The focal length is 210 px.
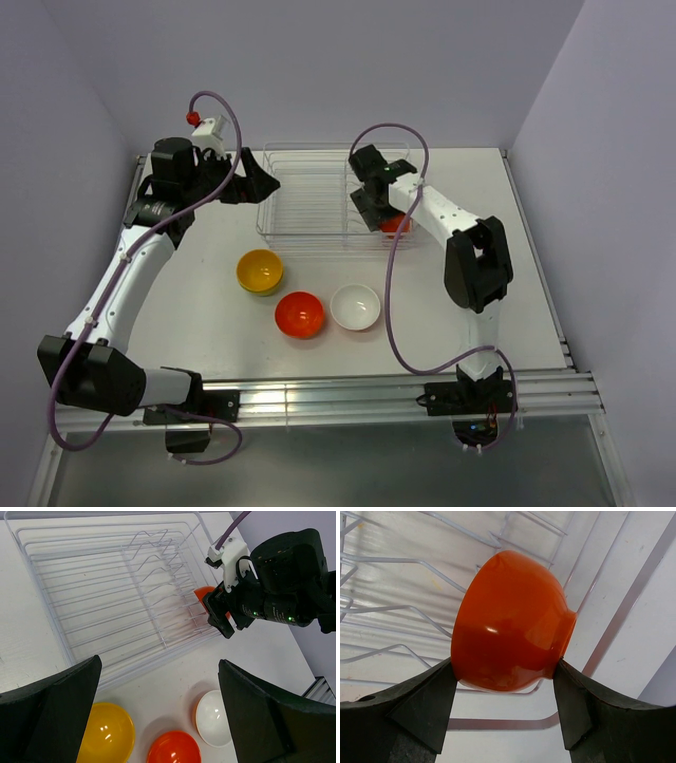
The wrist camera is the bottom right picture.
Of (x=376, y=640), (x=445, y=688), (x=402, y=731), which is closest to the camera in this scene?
(x=402, y=731)

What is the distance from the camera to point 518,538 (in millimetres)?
206

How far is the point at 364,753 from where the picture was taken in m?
0.060

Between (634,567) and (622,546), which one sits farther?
(634,567)

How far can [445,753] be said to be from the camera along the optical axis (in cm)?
31.6

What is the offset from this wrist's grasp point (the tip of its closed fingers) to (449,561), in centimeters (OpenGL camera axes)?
(-5.5, 8.9, -4.7)

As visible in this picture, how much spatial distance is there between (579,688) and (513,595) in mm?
63

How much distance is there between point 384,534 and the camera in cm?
17.0

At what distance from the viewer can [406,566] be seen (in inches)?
7.30

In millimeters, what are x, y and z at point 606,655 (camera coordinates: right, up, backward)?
(157, -33, -339)

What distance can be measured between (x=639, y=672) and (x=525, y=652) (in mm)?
368

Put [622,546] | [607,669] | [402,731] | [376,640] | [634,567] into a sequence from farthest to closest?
1. [607,669]
2. [634,567]
3. [622,546]
4. [376,640]
5. [402,731]

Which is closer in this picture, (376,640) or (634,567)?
(376,640)

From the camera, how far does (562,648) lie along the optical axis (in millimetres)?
129

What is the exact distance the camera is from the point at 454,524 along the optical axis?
7.06 inches

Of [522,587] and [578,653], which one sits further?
[578,653]

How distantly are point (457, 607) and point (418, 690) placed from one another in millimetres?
143

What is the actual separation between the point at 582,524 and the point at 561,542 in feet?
0.100

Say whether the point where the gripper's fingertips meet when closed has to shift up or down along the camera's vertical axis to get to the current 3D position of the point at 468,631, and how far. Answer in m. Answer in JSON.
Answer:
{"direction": "up", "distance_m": 0.021}

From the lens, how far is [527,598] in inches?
4.82

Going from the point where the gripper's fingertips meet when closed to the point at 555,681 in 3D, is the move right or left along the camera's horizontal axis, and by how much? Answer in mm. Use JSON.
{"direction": "right", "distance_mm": 34}

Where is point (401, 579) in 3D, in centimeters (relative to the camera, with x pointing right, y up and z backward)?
(-10.2, 5.2, -18.9)

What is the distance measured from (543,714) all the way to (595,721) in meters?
0.304

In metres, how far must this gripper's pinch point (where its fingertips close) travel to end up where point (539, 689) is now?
0.188

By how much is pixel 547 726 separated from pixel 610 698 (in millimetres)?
112

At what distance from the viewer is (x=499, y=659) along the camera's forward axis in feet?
0.385

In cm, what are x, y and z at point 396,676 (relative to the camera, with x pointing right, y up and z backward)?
(-13.0, -4.6, -23.1)
